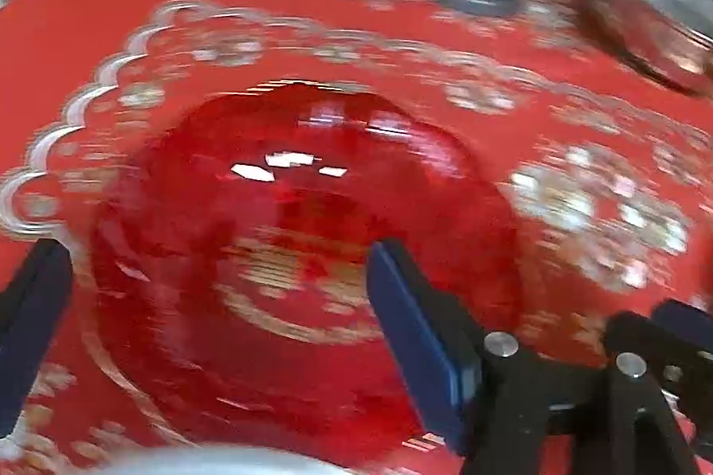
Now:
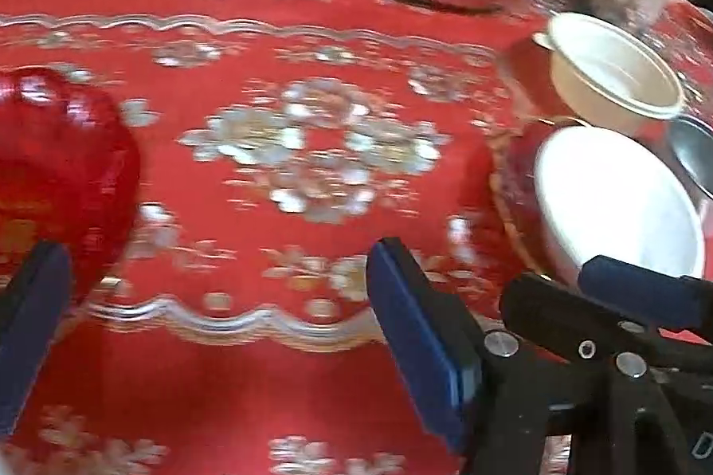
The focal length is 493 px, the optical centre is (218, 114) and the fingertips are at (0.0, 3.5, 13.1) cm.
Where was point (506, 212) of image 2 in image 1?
out of view
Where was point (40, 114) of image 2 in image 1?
[388, 150]
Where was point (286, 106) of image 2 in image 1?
[574, 169]
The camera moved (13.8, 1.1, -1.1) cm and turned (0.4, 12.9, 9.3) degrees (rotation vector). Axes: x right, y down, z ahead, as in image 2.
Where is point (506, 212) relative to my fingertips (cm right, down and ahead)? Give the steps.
In image 1: out of view, so can't triangulate
Estimated depth: about 23.4 cm
Right of the camera: about 15.9 cm
Down from the camera: about 5.4 cm
From the fingertips = (right, down, depth) - fingertips = (15.9, 5.4, 23.4) - (0.0, 3.5, 13.1) = (15.9, 1.9, 10.3) cm
Would the fingertips close on that exact spot? no
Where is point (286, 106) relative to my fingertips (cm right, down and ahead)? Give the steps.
In image 1: (574, 169)
Lens distortion: too large to triangulate
Estimated depth: about 33.9 cm
Right of the camera = (x - centre x) * depth / focal length = (286 - 218) * 33.9 / 493 = 4.7 cm
Down from the camera = (y - centre y) * depth / focal length = (106 - 114) * 33.9 / 493 = -0.6 cm
From the fingertips = (right, down, depth) - fingertips = (4.7, -0.6, 33.9) - (0.0, 3.5, 13.1) = (4.7, -4.1, 20.8) cm
Would the fingertips close on that exact spot? no
